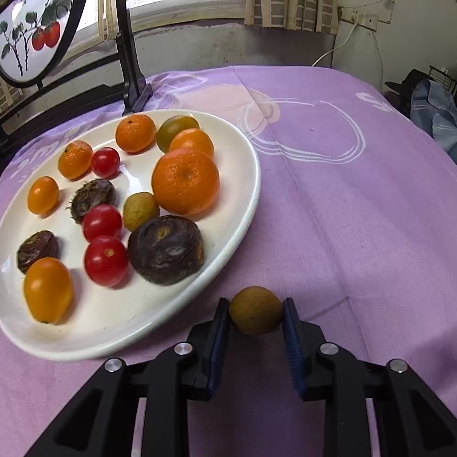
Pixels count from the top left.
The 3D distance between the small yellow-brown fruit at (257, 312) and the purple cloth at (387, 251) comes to 0.11 m.
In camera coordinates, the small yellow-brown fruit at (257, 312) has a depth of 0.11 m.
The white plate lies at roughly 0.11 m from the camera.
